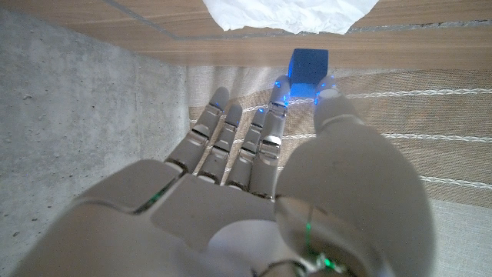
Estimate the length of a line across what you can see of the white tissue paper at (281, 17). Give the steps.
Physical span: about 19.5 cm
Edge pixels: (212, 17), (361, 17)
Span in the image = 361 - 212 = 149 px
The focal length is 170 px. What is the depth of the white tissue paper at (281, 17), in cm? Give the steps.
Distance = focal length * physical span / span in the image = 170 * 19.5 / 149 = 22.2 cm
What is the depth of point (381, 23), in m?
0.242
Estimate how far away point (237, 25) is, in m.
0.263
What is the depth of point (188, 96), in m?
0.720
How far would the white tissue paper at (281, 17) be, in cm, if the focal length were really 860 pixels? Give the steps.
Distance = focal length * physical span / span in the image = 860 * 19.5 / 149 = 112.6 cm
